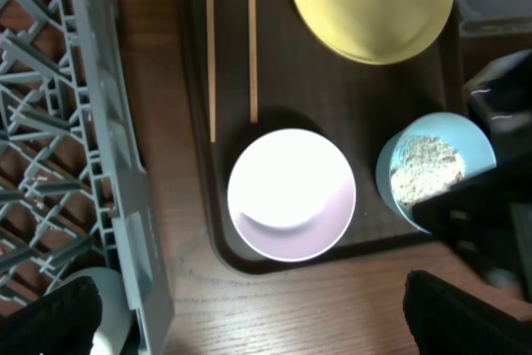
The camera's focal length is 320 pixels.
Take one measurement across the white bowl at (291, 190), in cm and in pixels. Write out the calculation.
True span: about 12.1 cm
Edge pixels: (291, 129), (291, 260)
Apparent span = 260 - 129 = 131 px
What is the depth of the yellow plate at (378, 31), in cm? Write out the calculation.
True span: about 14.2 cm
Edge pixels: (313, 32), (439, 32)
Apparent span = 439 - 313 = 126 px
Distance from the camera = focal length * true span / apparent span = 320 * 14.2 / 126 = 36.1 cm
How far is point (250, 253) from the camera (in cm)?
33.4
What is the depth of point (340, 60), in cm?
34.7
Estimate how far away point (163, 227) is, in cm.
32.4
